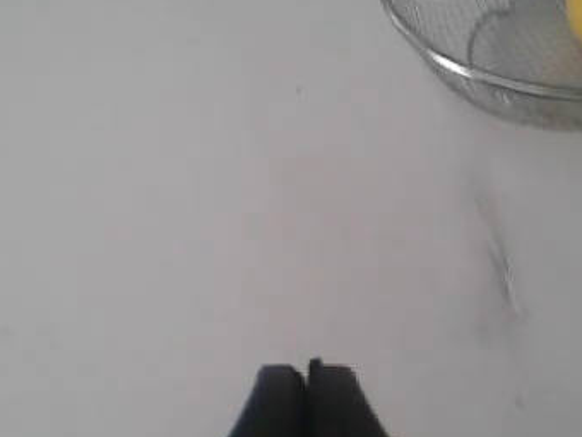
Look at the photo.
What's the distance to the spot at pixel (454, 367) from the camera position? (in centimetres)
35.5

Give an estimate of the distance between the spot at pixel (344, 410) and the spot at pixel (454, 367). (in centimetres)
26.4

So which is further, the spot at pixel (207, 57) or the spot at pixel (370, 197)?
spot at pixel (207, 57)

